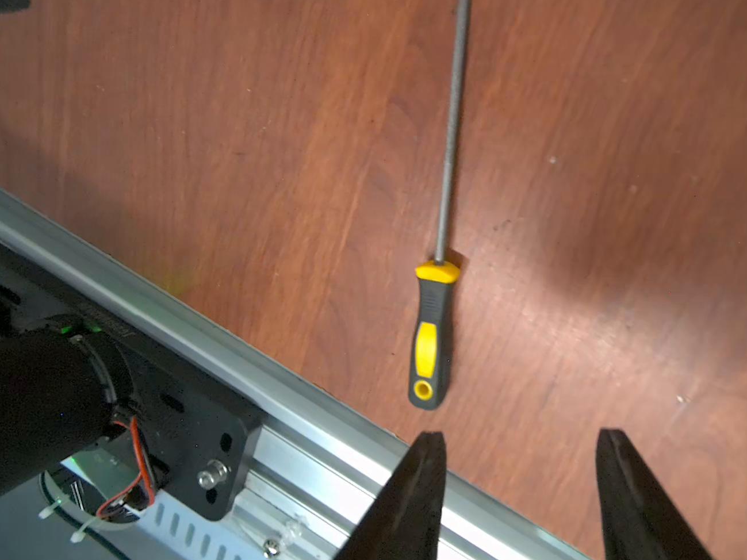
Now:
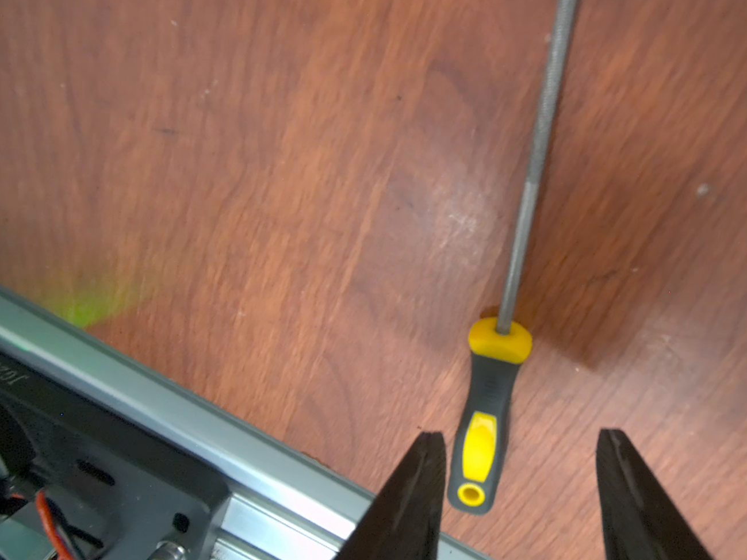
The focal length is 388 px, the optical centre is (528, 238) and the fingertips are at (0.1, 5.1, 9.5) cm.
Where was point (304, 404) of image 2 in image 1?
[315, 342]
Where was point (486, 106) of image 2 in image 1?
[421, 121]
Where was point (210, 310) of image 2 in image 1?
[257, 273]
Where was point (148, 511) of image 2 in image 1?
[204, 434]
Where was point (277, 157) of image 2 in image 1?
[302, 164]
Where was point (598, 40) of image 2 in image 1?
[480, 78]
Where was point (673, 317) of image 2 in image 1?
[549, 248]
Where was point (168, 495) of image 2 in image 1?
[220, 417]
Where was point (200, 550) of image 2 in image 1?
[238, 469]
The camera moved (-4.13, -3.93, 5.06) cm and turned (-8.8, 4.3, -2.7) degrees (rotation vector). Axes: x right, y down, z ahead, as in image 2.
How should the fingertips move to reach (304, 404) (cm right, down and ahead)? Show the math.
Match in image 1: (315, 342)
Lens distortion: small
Corrected for the turn = (315, 342) rotated by (8.8, -4.3, 2.7) degrees = (279, 273)
Disparity in y = 273 - 404 = -131 px
Pixels from centre = 273 - 238 = 35 px
Depth = (focal length · move down - pixels from centre · move ahead) / disparity = (388 · (-3.93) - 35 · 5.06) / (-131) = (-1524.84 - 177.1) / (-131) = -1701.94 / (-131) = 13.0 cm
Right of the camera ≈ -7.5 cm
Down from the camera ≈ 5.2 cm
Offset = (right, down, depth) - fingertips = (-7.5, 5.2, 13.0) - (0.1, 5.1, 9.5) = (-7.6, 0.1, 3.5) cm
Between the fingers? no
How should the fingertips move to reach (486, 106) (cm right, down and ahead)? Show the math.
Match in image 1: (421, 121)
Lens distortion: small
Corrected for the turn = (421, 121) rotated by (8.8, -4.3, 2.7) degrees = (389, 42)
Disparity in x = 389 - 486 = -97 px
Pixels from centre = 389 - 528 = -139 px
Depth = (focal length · move right - pixels from centre · move ahead) / disparity = (388 · (-4.13) - (-139) · 5.06) / (-97) = (-1602.44 - (-703.34)) / (-97) = -899.1 / (-97) = 9.3 cm
Right of the camera ≈ -1.0 cm
Down from the camera ≈ -2.9 cm
Offset = (right, down, depth) - fingertips = (-1.0, -2.9, 9.3) - (0.1, 5.1, 9.5) = (-1.1, -8.0, -0.2) cm
Between the fingers? no
